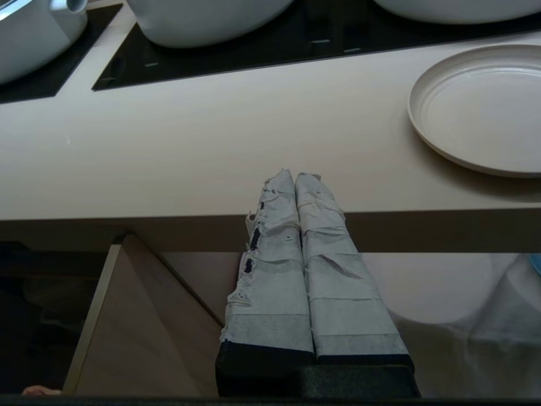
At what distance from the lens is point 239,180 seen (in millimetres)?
423

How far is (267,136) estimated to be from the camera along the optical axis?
46.0 centimetres

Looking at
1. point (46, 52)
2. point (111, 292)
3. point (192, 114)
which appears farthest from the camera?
point (46, 52)

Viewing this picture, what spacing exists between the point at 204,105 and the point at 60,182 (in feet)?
0.755

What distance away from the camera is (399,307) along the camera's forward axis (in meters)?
0.713

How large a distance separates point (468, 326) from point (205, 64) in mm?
667

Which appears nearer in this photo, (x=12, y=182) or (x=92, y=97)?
(x=12, y=182)

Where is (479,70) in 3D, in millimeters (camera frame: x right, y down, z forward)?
(256, -162, 448)

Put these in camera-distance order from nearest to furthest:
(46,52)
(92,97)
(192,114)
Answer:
(192,114)
(92,97)
(46,52)

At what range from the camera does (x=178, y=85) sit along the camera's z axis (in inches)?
22.87

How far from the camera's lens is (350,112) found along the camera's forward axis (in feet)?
1.492

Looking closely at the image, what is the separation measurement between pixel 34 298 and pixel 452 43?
1.290 m

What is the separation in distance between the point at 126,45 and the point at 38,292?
0.830m

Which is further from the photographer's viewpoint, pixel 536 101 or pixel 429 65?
pixel 429 65

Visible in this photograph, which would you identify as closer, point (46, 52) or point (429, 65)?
point (429, 65)

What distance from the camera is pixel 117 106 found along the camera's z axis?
1.925ft

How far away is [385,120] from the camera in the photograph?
1.416ft

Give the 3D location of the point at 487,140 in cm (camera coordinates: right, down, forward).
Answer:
(22.6, -6.6, 38.2)

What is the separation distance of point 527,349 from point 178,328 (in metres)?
0.626

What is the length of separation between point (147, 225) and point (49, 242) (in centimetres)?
19.5

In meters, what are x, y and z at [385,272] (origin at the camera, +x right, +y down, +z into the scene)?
(0.236, 0.143, 0.753)

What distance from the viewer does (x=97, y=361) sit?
387 mm

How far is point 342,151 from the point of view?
1.365 ft
